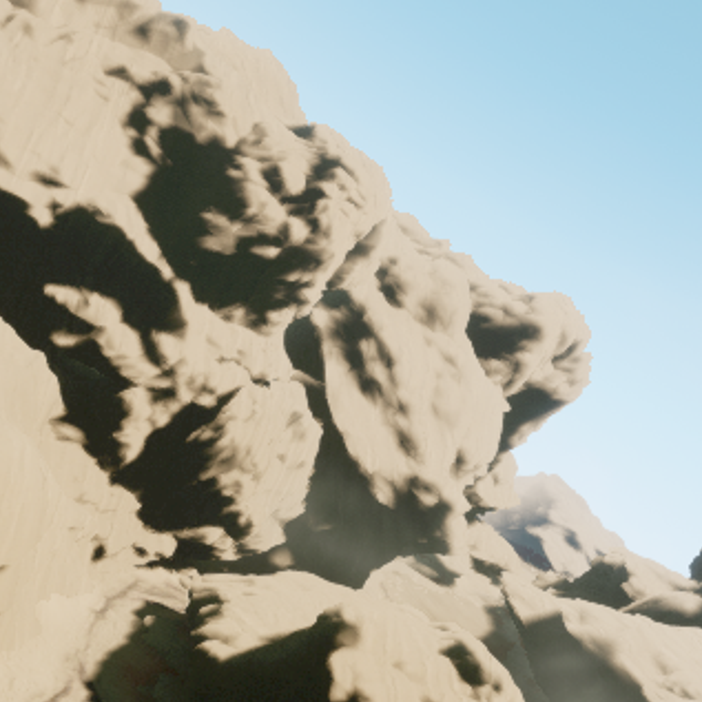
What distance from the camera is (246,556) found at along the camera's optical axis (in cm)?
6958

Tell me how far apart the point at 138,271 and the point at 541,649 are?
5312cm

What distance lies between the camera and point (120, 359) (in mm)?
53014

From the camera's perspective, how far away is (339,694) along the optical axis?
32.0 m

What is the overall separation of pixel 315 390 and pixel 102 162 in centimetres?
3006

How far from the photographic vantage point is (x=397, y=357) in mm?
80572

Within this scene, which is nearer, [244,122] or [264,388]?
[264,388]

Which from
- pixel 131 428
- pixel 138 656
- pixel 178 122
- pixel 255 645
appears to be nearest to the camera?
pixel 255 645

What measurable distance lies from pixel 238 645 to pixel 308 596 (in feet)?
36.7

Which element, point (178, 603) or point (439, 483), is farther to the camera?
point (439, 483)

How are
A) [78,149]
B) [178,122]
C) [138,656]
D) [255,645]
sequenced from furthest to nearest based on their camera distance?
[178,122]
[78,149]
[138,656]
[255,645]

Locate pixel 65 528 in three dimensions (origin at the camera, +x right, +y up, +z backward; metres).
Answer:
(-18.10, -11.55, -44.71)

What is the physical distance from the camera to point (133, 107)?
60.7 meters

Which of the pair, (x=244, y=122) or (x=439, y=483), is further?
(x=439, y=483)

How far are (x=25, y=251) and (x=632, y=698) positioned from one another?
6233 centimetres

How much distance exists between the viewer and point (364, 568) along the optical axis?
72328mm

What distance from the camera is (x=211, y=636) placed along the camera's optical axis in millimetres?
38659

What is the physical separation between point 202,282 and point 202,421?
11.1 metres

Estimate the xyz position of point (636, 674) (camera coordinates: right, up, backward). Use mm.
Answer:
(26789, -30285, -60807)

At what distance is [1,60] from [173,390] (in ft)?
80.5

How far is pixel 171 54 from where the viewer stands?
65108 mm

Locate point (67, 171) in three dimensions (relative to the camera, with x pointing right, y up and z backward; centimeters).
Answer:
(-1993, 1202, -5440)

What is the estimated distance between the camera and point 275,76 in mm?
83977
